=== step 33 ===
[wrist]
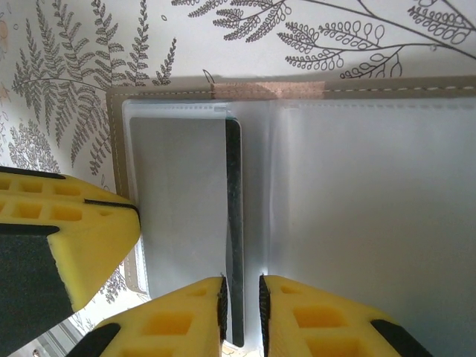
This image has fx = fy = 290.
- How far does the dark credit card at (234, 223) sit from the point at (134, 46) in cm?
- That's roughly 9.0 centimeters.
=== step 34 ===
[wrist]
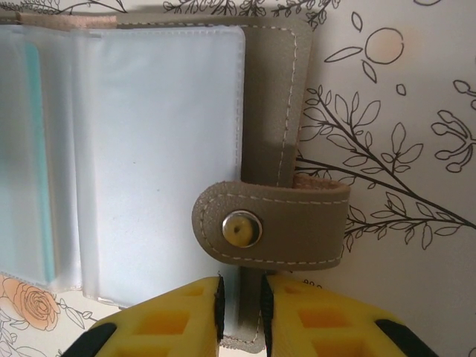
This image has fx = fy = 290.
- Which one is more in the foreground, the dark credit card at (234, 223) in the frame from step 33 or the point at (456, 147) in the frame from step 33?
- The point at (456, 147) in the frame from step 33 is closer.
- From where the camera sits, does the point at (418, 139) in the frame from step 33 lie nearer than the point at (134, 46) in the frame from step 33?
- Yes.
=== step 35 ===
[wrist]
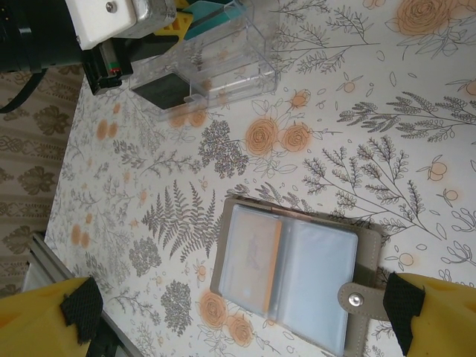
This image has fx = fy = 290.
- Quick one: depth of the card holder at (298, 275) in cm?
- The camera is 24.9 centimeters from the card holder at (298, 275).
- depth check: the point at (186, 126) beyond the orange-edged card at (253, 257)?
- Yes.
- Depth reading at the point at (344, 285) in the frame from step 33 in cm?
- The depth is 9.1 centimeters.
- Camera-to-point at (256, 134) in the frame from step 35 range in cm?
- That's 31.2 centimeters.
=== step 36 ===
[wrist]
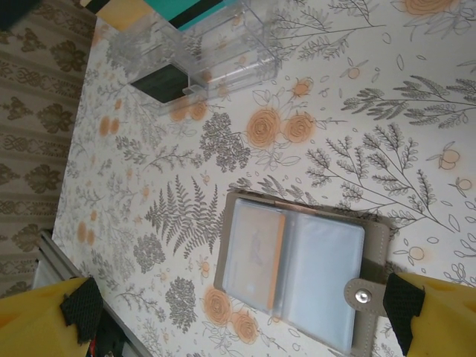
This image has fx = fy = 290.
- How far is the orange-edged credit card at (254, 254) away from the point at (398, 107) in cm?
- Around 17.4 centimeters, point to point.
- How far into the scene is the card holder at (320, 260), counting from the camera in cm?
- It's 22.8 centimeters away.
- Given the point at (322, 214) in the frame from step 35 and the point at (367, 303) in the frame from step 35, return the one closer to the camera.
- The point at (367, 303) in the frame from step 35 is nearer the lens.
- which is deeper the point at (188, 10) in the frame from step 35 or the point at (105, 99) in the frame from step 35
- The point at (105, 99) in the frame from step 35 lies farther out.
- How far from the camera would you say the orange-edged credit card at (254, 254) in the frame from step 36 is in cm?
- About 27.4 centimeters from the camera.
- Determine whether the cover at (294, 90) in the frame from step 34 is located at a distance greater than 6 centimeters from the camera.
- Yes.
